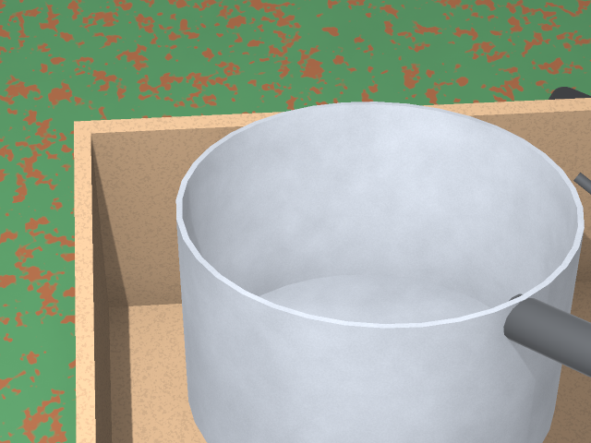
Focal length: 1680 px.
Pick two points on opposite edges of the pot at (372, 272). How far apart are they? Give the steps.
True size ≈ 19.0 cm
Endpoints: (180, 272), (576, 272)
Size in pixels = 576 - 180 = 396 px
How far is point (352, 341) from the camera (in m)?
0.749
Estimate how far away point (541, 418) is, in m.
0.835
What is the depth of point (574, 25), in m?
1.215
